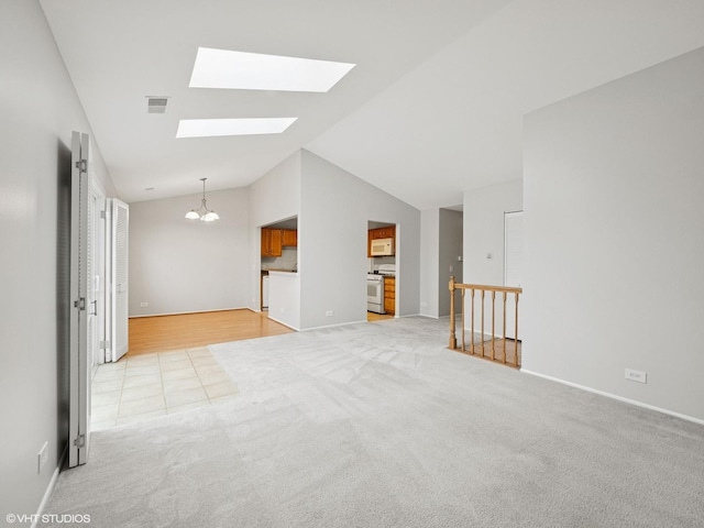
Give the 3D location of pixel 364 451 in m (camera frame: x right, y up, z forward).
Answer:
(0.08, -1.23, 2.23)

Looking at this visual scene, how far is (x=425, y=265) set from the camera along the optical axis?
24.9 ft

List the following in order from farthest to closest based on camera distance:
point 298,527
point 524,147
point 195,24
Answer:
point 524,147, point 195,24, point 298,527

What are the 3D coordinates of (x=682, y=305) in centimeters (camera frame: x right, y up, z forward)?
(266, -33, 274)

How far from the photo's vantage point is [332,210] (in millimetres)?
6363

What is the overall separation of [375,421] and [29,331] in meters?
2.19

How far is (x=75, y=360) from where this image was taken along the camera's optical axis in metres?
2.03

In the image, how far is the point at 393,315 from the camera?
26.0 feet

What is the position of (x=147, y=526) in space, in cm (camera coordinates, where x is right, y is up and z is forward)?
(-96, -124, 160)

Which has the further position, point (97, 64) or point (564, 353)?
point (564, 353)

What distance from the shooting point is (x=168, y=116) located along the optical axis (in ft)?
10.9

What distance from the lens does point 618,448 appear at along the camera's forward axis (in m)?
2.28

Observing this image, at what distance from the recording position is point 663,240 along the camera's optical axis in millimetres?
2824

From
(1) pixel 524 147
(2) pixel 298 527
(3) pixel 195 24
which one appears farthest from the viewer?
(1) pixel 524 147

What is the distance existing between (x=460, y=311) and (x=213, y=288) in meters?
6.00

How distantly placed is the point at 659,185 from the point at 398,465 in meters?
3.06

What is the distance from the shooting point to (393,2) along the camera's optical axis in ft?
7.37

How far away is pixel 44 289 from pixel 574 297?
4.19m

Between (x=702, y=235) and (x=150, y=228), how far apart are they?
8.99 meters

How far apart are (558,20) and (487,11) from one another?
559 mm

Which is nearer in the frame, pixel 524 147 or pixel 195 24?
pixel 195 24

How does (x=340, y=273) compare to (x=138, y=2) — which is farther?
(x=340, y=273)

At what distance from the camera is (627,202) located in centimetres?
303
